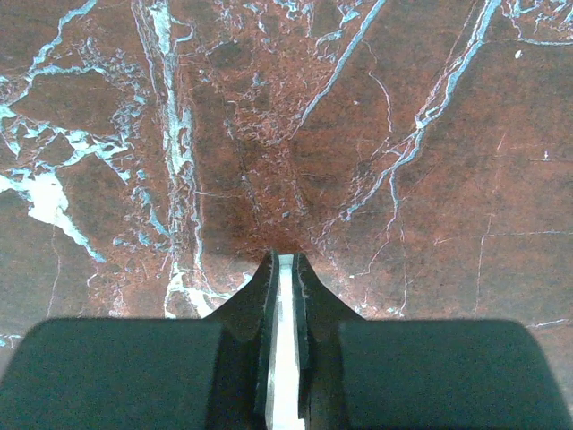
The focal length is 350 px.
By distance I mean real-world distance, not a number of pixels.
Please give distance of the spot at (272, 200) from the spot at (12, 204).
4.1 inches
Find the distance between the spot at (455, 38) and the spot at (99, 94).
5.4 inches
Camera distance of the spot at (424, 151)?
5.6 inches
How far is the spot at (309, 178) from where the picture was taken?
5.7 inches
